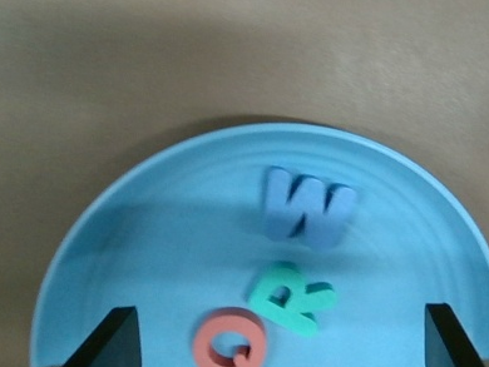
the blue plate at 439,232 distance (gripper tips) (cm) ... 8
